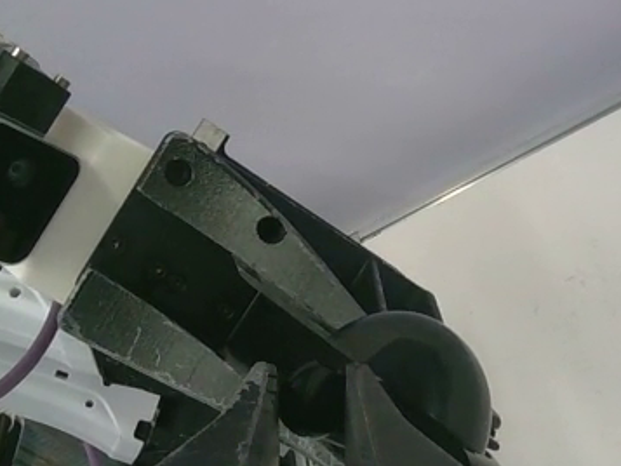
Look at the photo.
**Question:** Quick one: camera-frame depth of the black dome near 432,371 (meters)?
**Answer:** 0.141 m.

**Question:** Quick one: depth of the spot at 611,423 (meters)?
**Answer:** 0.440 m.

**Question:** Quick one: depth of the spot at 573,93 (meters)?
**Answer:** 0.725 m.

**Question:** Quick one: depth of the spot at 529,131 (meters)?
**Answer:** 0.748 m.

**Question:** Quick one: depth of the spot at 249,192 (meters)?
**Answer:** 0.199 m.

